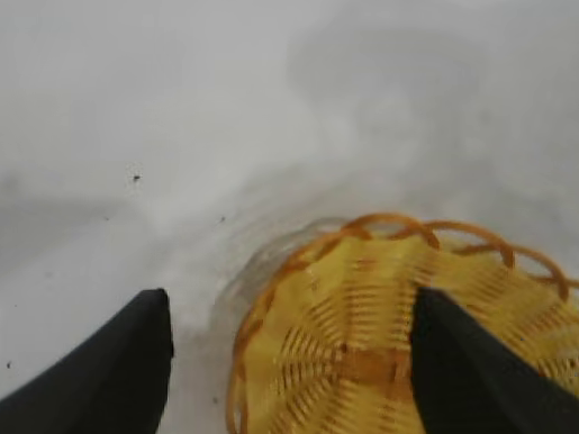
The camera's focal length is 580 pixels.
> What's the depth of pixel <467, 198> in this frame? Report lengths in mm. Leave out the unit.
272
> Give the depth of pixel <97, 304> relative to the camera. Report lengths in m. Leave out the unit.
0.232
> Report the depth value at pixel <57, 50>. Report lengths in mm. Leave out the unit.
240
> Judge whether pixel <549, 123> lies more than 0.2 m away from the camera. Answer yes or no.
Yes
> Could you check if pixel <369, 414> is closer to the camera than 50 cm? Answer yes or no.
Yes
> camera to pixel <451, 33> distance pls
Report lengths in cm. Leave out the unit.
28.5
